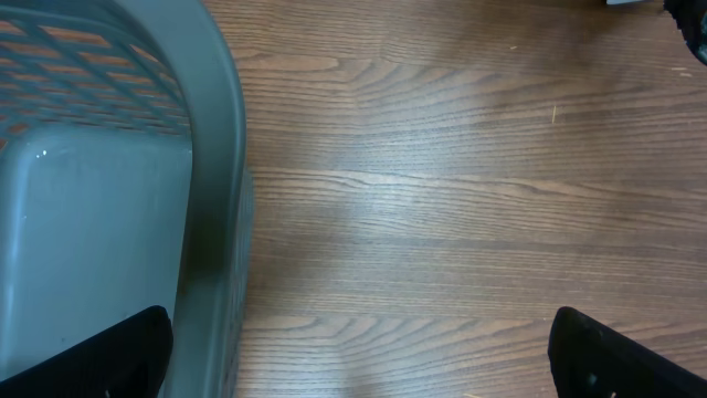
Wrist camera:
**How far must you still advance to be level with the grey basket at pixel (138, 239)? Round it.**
0.24 m

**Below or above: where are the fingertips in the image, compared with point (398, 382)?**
above

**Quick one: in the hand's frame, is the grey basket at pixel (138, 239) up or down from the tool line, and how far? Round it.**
down by 0.12 m

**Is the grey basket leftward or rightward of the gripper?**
left

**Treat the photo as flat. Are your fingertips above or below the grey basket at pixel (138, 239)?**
below

